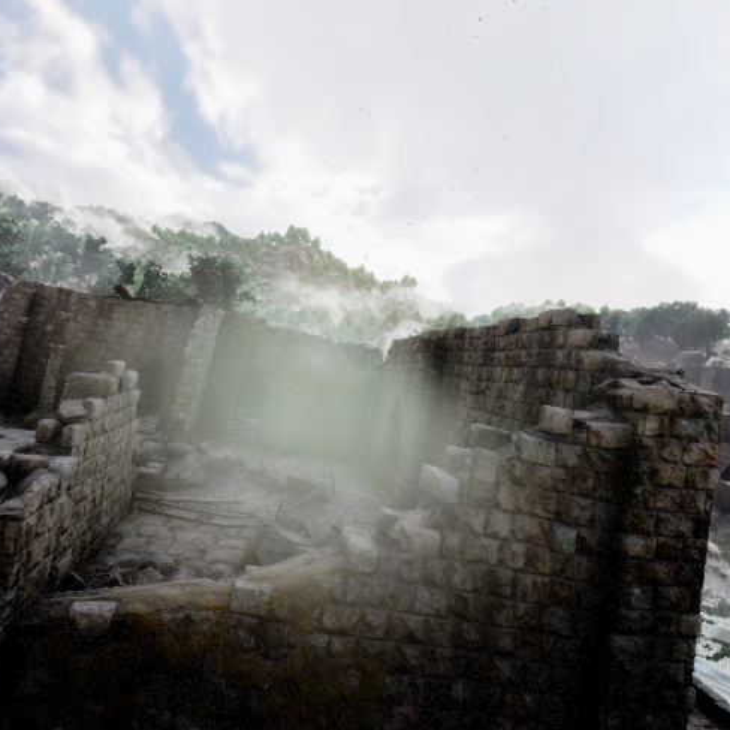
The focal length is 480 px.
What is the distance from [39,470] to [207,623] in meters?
3.28

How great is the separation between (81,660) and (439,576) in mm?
4982

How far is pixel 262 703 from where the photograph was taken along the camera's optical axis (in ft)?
22.8

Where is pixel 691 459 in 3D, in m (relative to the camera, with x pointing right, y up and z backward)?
(4.94, -1.40, -7.78)

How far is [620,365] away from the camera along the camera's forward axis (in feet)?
29.4

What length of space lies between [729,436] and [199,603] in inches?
2076

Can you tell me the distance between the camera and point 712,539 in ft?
117

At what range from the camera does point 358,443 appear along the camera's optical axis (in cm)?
2723

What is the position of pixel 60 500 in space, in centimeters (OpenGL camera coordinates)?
(-454, -200, -706)

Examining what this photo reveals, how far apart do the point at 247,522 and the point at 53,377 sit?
44.6 ft

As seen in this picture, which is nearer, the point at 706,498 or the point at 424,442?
the point at 706,498

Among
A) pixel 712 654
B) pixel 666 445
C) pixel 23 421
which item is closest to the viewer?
pixel 666 445

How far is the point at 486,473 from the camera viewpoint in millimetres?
7534

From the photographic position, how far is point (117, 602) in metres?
6.77

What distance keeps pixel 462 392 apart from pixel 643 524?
7664 millimetres

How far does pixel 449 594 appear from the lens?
24.7 ft

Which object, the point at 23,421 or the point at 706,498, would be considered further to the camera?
the point at 23,421

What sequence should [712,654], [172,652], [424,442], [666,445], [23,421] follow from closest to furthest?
[172,652] < [666,445] < [424,442] < [23,421] < [712,654]

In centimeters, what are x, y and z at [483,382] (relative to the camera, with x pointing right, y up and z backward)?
(328, -43, -1369)

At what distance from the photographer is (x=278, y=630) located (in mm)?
7043

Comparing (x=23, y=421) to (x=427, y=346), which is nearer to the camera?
(x=427, y=346)

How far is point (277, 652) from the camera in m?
7.02

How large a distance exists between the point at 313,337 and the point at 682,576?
2085cm
